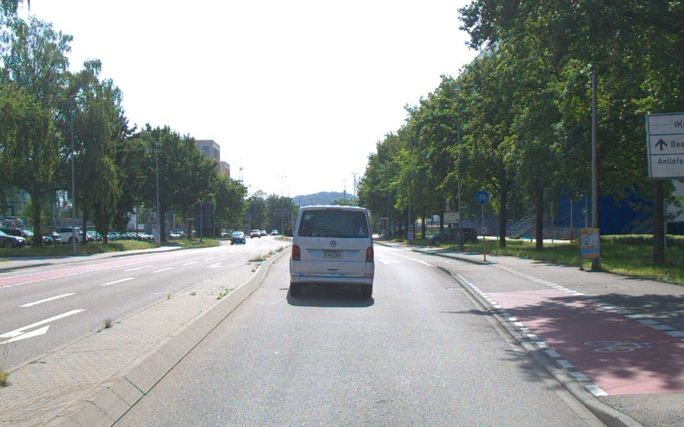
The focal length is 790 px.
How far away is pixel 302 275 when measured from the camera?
53.3 feet

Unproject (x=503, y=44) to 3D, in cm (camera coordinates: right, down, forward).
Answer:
(428, -429, 2116)

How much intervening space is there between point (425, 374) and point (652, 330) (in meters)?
4.43

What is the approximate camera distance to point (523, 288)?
19.6 meters

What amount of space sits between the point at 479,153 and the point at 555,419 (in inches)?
1673

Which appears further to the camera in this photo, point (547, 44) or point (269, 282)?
point (269, 282)

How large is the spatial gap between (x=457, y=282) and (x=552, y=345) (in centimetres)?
1288

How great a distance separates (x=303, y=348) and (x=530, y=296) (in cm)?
893

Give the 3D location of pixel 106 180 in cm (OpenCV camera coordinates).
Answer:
(-1710, -227, 5729)

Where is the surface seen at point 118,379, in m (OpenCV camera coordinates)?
(-1.98, 1.40, 6.95)

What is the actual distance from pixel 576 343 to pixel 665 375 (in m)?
2.50

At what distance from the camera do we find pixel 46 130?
123ft

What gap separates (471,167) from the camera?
4842cm

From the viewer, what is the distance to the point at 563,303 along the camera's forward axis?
15.8 metres

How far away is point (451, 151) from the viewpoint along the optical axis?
2028 inches

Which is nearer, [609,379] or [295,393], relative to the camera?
[295,393]

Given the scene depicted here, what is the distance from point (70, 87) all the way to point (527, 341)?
5446cm

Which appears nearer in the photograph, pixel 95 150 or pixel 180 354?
pixel 180 354

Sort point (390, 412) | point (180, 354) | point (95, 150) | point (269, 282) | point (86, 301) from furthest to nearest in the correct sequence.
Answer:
point (95, 150) > point (269, 282) > point (86, 301) > point (180, 354) > point (390, 412)

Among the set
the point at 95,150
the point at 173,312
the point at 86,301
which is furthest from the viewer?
the point at 95,150

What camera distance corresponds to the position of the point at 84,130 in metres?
55.3

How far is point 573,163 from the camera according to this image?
3322 cm

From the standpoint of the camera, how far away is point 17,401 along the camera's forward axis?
6.09 metres
